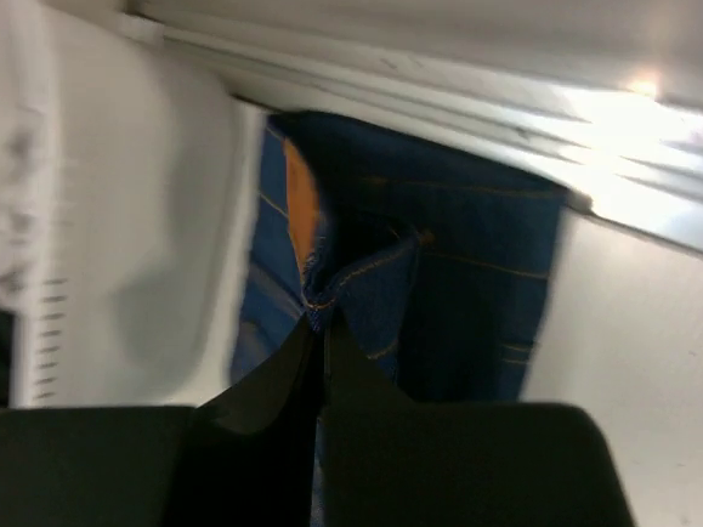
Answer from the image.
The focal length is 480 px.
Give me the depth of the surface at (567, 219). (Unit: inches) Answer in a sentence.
The surface at (567, 219) has a depth from the camera of 8.9 in.
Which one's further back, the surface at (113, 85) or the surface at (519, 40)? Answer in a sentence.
In this photo, of the surface at (113, 85) and the surface at (519, 40), the more distant one is the surface at (113, 85).
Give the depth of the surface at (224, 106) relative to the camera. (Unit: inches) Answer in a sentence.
Measured from the camera, the surface at (224, 106) is 13.5 in away.
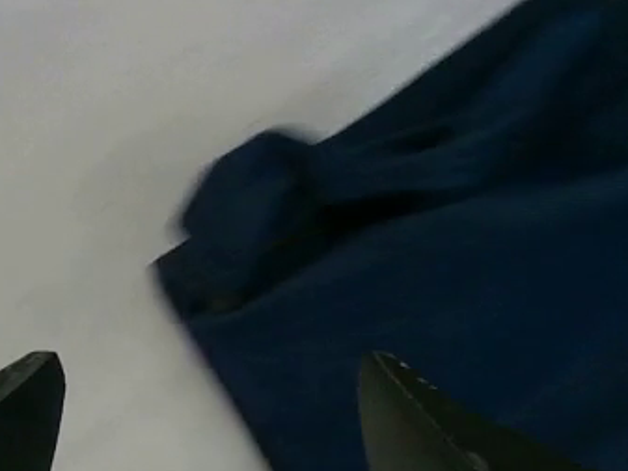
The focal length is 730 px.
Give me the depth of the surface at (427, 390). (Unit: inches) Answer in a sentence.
The surface at (427, 390) has a depth from the camera of 4.3 in.
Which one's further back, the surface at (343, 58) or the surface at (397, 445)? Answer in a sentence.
In this photo, of the surface at (343, 58) and the surface at (397, 445), the more distant one is the surface at (343, 58).
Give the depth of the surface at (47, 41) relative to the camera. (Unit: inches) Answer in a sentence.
Measured from the camera, the surface at (47, 41) is 13.3 in away.
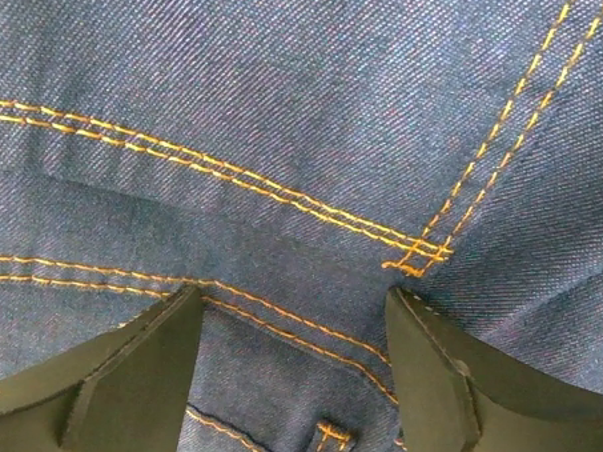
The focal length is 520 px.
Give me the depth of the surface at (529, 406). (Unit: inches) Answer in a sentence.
The surface at (529, 406) has a depth from the camera of 2.4 in.
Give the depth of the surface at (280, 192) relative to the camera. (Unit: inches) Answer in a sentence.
Measured from the camera, the surface at (280, 192) is 4.9 in away.
